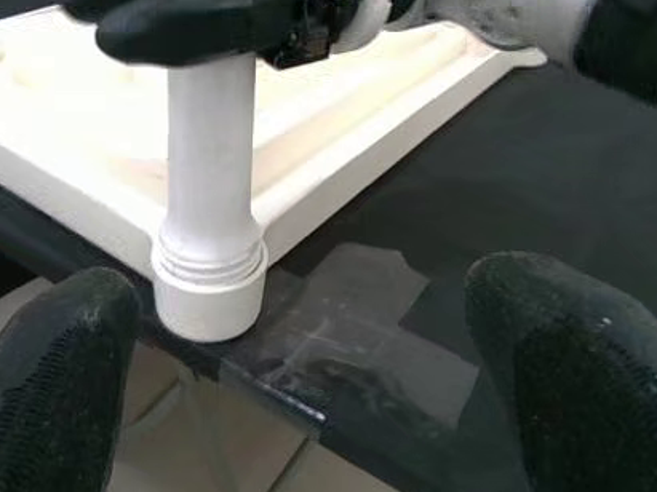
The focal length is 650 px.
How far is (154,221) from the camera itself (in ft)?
1.06

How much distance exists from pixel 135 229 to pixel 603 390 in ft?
0.92

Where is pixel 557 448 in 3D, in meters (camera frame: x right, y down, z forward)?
(0.027, 0.024, 0.083)

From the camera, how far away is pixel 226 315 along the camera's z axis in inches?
11.54

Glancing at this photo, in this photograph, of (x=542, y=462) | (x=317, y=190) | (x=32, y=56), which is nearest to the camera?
(x=542, y=462)

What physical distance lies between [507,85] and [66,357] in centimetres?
56.4

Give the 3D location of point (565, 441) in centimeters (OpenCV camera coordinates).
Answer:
(2.8, 2.3, 8.1)

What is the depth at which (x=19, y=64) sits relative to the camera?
1.492 feet

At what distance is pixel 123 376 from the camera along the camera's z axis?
0.298ft

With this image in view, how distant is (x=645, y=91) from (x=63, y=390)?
9.58 inches

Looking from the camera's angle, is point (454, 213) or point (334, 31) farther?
point (454, 213)

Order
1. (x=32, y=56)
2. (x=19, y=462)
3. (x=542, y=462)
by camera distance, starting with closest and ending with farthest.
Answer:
(x=19, y=462), (x=542, y=462), (x=32, y=56)

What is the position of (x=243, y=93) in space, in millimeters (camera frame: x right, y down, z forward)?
(-32, -58, 244)

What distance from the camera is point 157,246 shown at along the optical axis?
294 mm

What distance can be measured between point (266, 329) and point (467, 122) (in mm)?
279

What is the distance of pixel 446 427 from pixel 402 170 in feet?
0.67

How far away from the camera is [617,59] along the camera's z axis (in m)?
0.25

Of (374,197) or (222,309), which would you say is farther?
(374,197)

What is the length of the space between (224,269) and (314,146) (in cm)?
15.1

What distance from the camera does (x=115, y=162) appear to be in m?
0.36

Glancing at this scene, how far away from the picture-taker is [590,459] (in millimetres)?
77

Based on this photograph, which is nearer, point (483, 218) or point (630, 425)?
point (630, 425)

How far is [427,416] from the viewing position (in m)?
0.29
